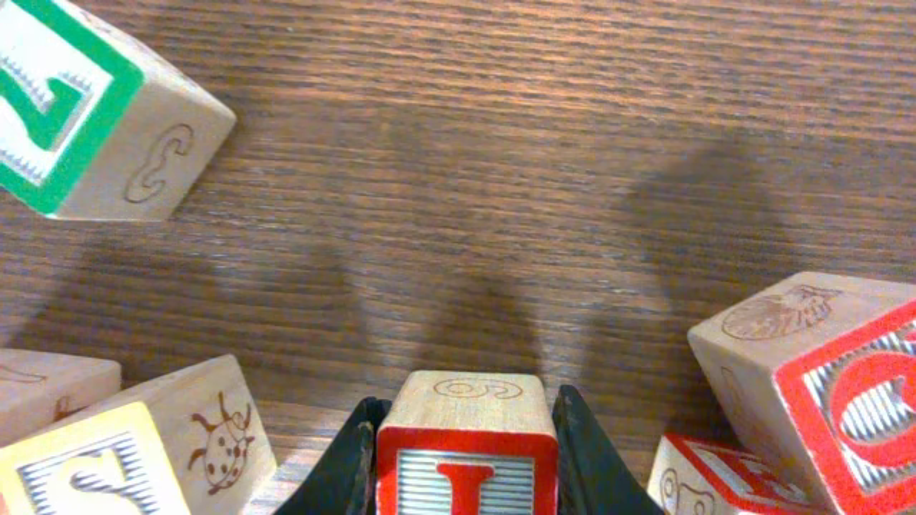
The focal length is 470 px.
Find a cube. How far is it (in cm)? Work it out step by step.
Position in the image: (468, 455)
Edges: (378, 442), (556, 442)
Apparent size = 556 − 378 = 178 px
Physical size ≈ 2.9 cm
Depth = focal length × physical size ÷ apparent size = 470 × 2.9 ÷ 178 = 7.7 cm
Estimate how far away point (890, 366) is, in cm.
7.2
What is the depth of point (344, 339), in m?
0.107
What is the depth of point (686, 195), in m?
0.102
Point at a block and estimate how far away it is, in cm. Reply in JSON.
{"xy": [116, 129], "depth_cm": 7.8}
